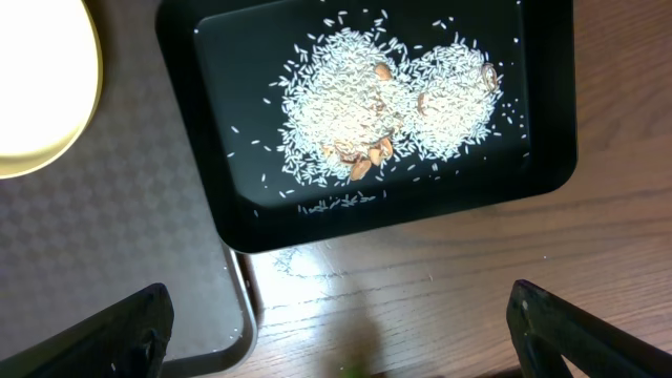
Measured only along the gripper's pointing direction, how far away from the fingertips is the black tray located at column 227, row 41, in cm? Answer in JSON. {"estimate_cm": 20.7}
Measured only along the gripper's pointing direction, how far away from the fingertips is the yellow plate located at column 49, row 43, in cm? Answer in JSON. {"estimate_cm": 19.8}
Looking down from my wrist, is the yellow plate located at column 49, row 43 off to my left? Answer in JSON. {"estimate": true}
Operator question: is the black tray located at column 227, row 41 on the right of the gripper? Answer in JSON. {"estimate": false}
